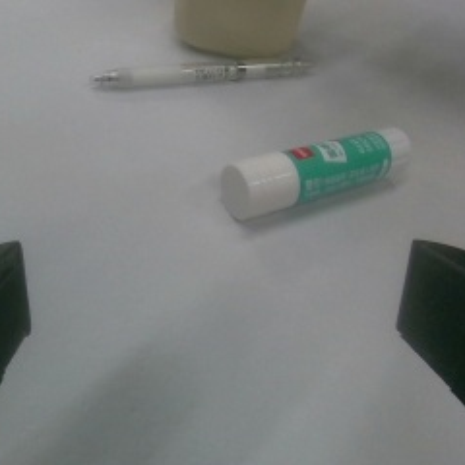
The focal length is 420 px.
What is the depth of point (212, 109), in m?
0.247
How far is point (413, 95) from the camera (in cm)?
28.4
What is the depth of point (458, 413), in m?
0.146
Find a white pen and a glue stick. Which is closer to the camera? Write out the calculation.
White pen: pixel (154, 76), depth ~ 25.0 cm
Glue stick: pixel (279, 179), depth ~ 18.0 cm
Compare the depths: 18.0 < 25.0
Closer to the camera: glue stick
